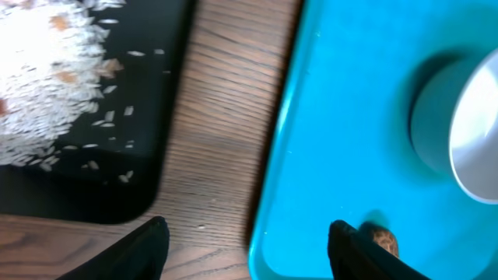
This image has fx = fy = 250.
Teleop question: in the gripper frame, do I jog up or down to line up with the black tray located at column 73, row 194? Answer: Down.
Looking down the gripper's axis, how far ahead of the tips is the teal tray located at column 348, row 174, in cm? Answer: Roughly 10.9 centimetres.
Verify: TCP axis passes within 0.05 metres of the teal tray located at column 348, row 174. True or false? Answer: False.
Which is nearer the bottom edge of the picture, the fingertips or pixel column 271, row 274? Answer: Pixel column 271, row 274.
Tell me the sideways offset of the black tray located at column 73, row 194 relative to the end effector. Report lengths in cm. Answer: Left: 11.5 centimetres.
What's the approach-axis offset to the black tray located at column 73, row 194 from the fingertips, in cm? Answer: Roughly 6.1 centimetres.
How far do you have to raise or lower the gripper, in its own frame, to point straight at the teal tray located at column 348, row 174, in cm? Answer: Down: 4.7 centimetres.
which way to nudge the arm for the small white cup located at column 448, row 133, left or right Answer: Right.
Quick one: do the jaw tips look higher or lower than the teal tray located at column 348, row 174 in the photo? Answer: Lower.
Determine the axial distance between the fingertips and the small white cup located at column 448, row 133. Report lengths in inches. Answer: Roughly 3.4 inches.
